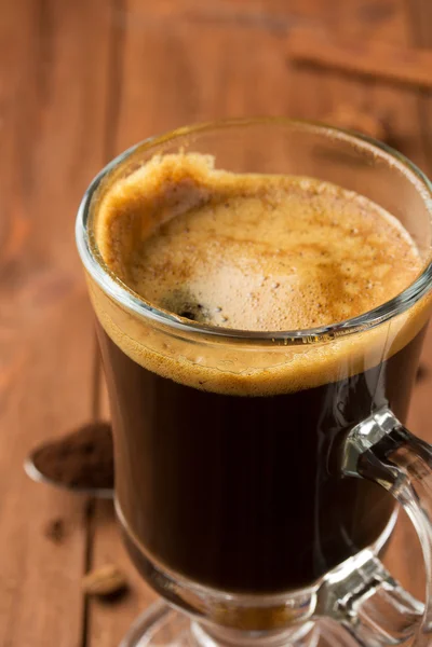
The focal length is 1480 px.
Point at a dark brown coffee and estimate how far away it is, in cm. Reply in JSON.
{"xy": [248, 400], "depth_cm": 31.2}
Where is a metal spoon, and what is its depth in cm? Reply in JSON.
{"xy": [77, 462], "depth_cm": 43.7}
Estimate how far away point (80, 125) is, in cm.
56.3
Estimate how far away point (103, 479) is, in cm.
43.6
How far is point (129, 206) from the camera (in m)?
0.348
